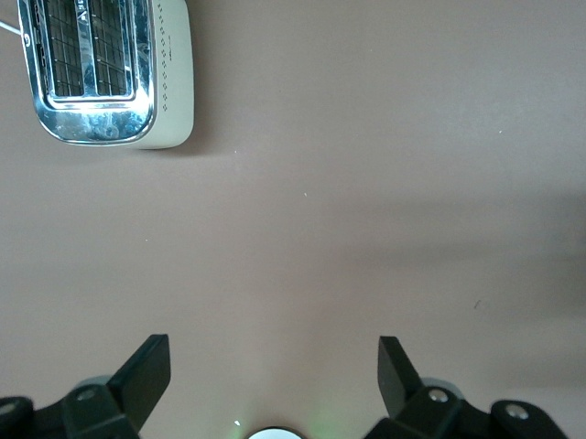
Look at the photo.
Q1. How far from the camera would you say the point at (548,110) is?
A1. Close to 582 mm.

Q2. I want to know how far the point at (142,288) is from the camera.
A2. The depth is 654 mm.

Q3. Is the point at (23,326) more than 300 mm from where the picture was taken? Write 1 for yes and 0 for no.
A3. 1

Q4. What's the camera's distance to the point at (293,167)?
A4. About 607 mm.

Q5. Along the viewing direction, how far away is the point at (55,321)?
A5. The camera is 670 mm from the point at (55,321).

Q6. Please tell me the depth of the point at (484,380) as seen from the camera.
A6. Around 675 mm.

Q7. Find the depth of the point at (221,274).
A7. About 646 mm from the camera.

